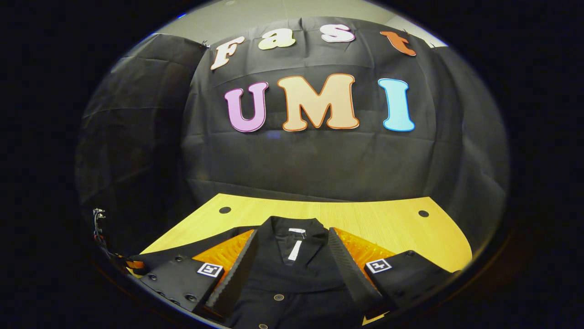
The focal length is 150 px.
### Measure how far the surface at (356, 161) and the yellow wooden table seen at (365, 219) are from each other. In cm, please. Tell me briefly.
~32 centimeters

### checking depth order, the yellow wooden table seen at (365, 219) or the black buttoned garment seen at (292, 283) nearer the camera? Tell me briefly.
Should be the black buttoned garment.

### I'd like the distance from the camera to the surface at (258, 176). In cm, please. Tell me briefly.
About 84 centimeters from the camera.

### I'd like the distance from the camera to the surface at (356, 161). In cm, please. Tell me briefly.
Approximately 66 centimeters.

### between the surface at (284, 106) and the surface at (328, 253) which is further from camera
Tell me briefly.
The surface at (284, 106) is the farther one.

